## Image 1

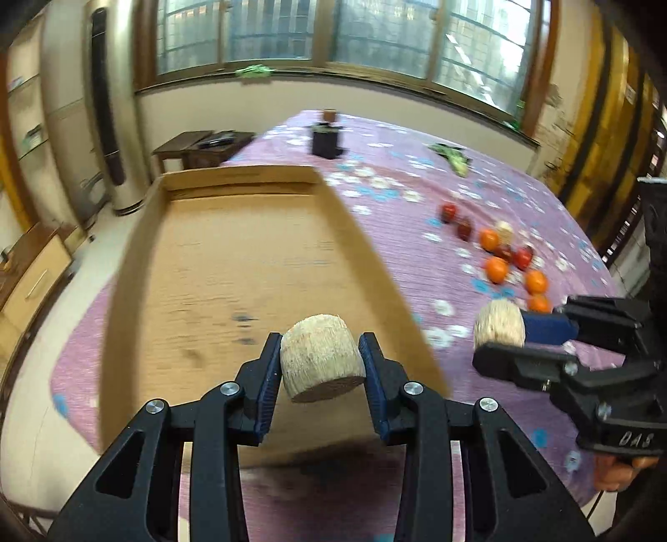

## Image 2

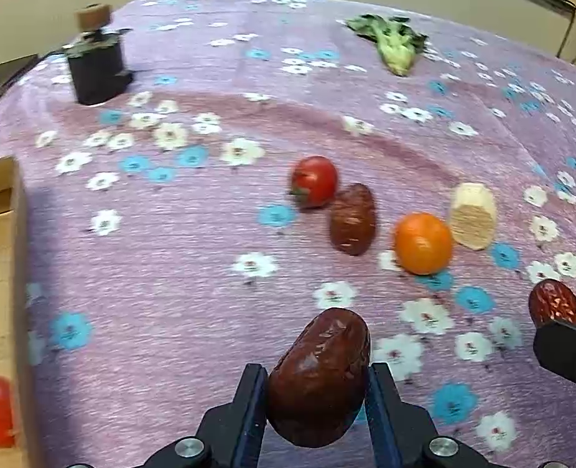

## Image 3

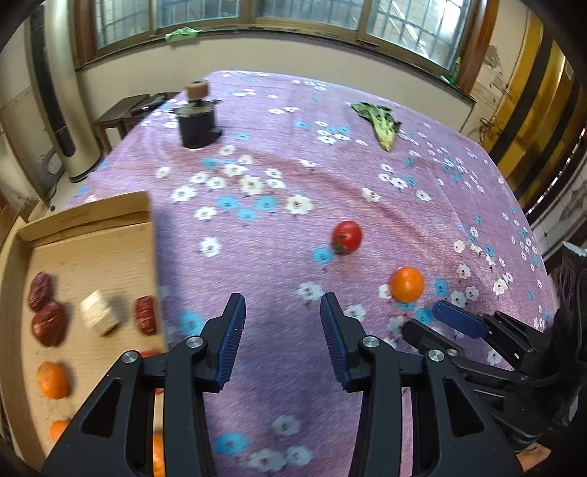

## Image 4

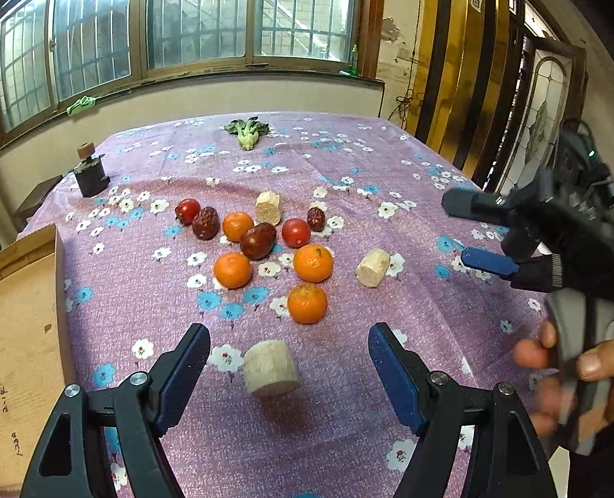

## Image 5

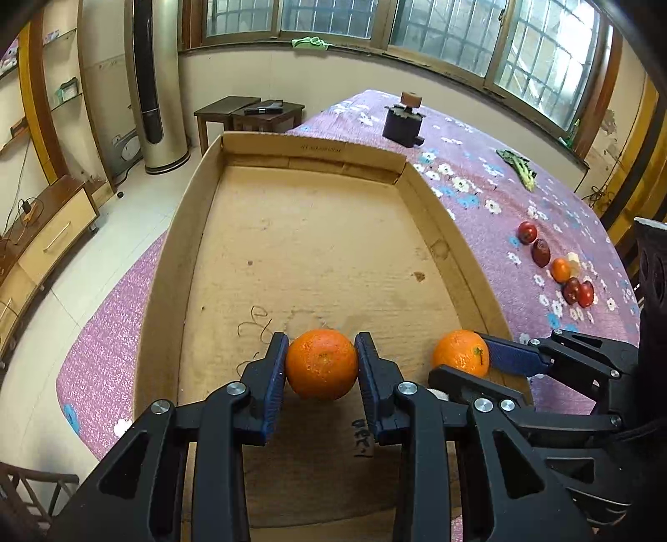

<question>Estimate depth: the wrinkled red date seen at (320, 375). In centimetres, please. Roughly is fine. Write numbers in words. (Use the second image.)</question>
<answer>ten centimetres</answer>
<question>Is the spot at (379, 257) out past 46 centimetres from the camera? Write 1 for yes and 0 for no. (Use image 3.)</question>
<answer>0</answer>
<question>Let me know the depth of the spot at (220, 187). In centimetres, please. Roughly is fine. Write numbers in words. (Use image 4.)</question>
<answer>thirty-three centimetres</answer>
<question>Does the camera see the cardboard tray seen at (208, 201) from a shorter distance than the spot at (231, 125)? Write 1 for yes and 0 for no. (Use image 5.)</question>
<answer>1</answer>
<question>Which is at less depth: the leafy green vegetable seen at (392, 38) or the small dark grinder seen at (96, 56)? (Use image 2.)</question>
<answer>the small dark grinder</answer>
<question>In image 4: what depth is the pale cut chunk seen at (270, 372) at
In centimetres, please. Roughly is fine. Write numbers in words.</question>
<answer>fourteen centimetres</answer>
